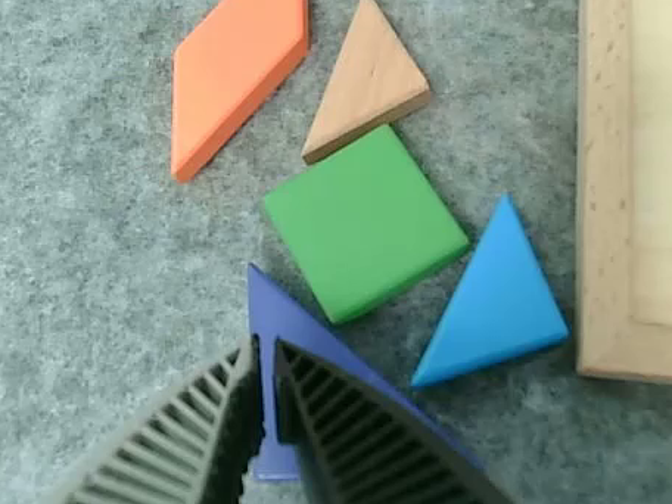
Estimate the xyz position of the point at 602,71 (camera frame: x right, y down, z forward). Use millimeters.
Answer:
(58, -40, 148)

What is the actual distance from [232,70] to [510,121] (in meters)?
0.07

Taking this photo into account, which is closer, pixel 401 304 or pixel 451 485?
pixel 451 485

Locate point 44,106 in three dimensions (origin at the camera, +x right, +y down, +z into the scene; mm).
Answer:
(-78, -39, 179)

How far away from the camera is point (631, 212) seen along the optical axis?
0.14 meters

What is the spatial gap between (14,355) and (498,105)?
13.3 cm

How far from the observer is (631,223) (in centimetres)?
14.5

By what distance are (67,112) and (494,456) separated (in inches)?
5.39

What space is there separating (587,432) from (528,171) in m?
0.06

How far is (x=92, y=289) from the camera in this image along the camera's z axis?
0.538ft

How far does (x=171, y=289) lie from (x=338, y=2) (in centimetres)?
8.5

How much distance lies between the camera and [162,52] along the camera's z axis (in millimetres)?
179

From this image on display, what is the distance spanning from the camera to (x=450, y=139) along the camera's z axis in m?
0.17

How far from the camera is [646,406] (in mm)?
143

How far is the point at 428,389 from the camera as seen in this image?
0.15 metres

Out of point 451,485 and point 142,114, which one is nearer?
point 451,485

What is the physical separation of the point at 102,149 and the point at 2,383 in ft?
0.21

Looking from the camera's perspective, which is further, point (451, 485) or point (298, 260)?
point (298, 260)

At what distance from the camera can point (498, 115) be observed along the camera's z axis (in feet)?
0.54

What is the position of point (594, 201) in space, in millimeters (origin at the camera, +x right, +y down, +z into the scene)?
(55, -11, 143)

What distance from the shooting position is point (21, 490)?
153 mm
